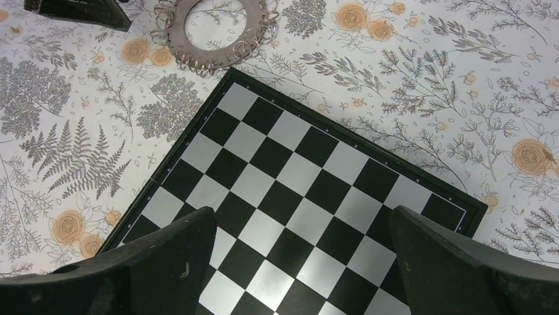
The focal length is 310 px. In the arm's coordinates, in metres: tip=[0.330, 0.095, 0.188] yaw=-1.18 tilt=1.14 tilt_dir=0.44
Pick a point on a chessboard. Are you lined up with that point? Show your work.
Chessboard: pixel (302, 187)
Going straight down, the gripper lands at: (322, 235)
Gap right in the picture ≈ -0.020 m
Gap up in the picture ≈ 0.049 m
Picture right, in the arm's axes = (cos(yaw), sin(yaw)) = (cos(-1.18), sin(-1.18)) = (0.381, -0.925)
Picture up, in the arm's axes = (-sin(yaw), cos(yaw)) = (0.925, 0.381)
Move = gap right × picture right + gap up × picture up = -0.020 × (0.381, -0.925) + 0.049 × (0.925, 0.381) = (0.038, 0.037) m
Goal = tip + move = (0.330, 0.095) + (0.038, 0.037) = (0.368, 0.132) m
Distance to move = √(0.038² + 0.037²) = 0.053 m
Lined up (within 0.02 m)? 0.053 ≥ 0.02, so no
